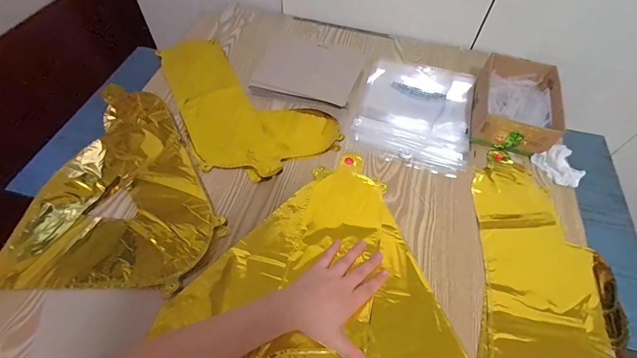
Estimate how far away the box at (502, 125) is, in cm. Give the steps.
Endpoints: (521, 58), (521, 152)
Actual size ≈ 17.1 cm
Size in the image = 152 - 58 = 94 px
Focal length ≈ 330 px
Depth = focal length * actual size / size in the image = 330 * 17.1 / 94 = 60.0 cm
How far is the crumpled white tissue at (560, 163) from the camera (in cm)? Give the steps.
Endpoints: (537, 153), (575, 187)
Actual size ≈ 8.6 cm
Size in the image = sqrt((575 - 537)^2 + (187 - 153)^2) = 51 px
Depth = focal length * actual size / size in the image = 330 * 8.6 / 51 = 55.6 cm
